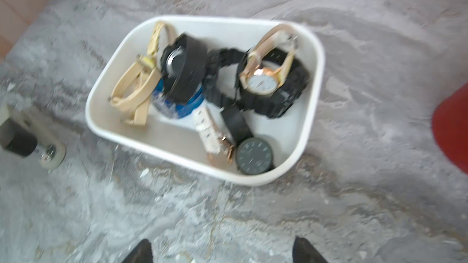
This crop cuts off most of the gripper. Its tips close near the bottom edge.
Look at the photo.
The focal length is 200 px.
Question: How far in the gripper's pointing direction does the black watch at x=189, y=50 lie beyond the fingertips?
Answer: 15.9cm

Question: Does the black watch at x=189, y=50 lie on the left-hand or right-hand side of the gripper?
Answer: left

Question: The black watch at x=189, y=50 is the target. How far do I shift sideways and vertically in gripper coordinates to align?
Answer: left 3.8cm, up 6.7cm

